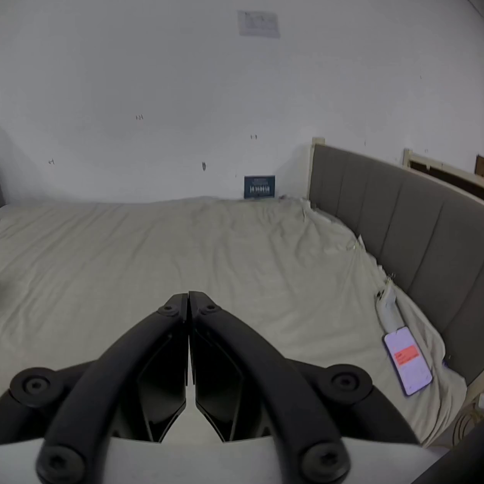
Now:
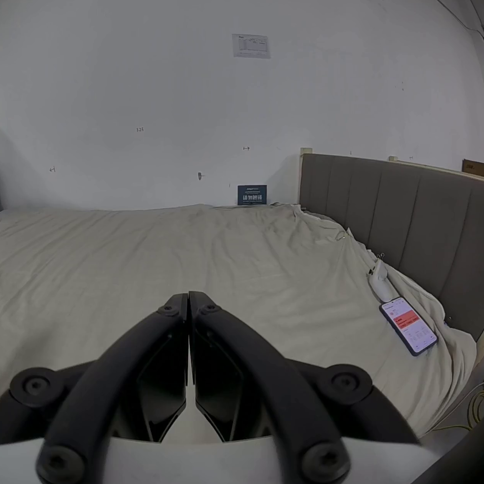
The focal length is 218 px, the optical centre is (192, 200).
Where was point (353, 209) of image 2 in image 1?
[367, 216]
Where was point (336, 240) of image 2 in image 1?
[346, 250]
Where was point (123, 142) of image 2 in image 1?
[123, 131]
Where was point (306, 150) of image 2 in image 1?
[318, 140]
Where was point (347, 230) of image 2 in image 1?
[358, 238]
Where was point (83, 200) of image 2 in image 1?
[84, 192]
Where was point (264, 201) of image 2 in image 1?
[271, 194]
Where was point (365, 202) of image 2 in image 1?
[381, 212]
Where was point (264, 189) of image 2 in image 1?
[272, 180]
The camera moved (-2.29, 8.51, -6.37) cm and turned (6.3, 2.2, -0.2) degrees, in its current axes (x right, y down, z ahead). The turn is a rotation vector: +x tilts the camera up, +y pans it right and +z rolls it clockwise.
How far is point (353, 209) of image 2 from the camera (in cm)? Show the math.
In image 1: (367, 216)
Lens distortion: too large to triangulate
Depth ≈ 63.2 cm
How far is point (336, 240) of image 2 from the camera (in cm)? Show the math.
In image 1: (346, 250)
Lens distortion: too large to triangulate
Depth ≈ 64.3 cm
